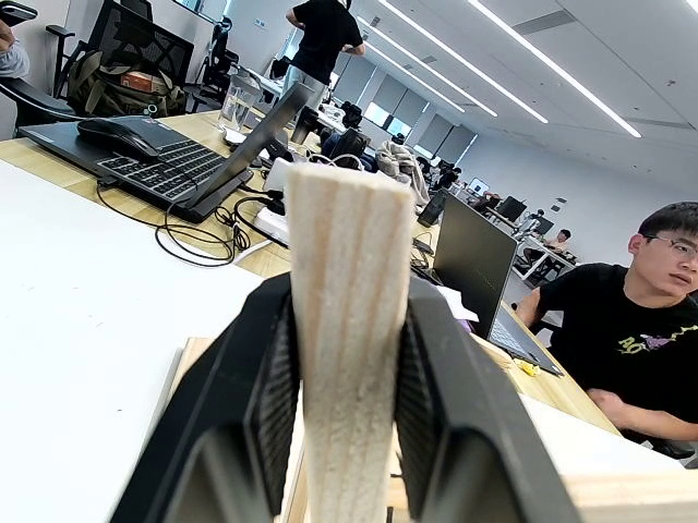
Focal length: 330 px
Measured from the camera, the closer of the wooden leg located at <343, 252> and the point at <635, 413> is the wooden leg located at <343, 252>.
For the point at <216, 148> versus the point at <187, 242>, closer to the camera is the point at <187, 242>.
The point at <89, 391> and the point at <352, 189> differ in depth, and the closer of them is the point at <352, 189>.
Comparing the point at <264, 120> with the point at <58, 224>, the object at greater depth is the point at <264, 120>.
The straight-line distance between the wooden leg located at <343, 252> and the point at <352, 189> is 1.2 cm.
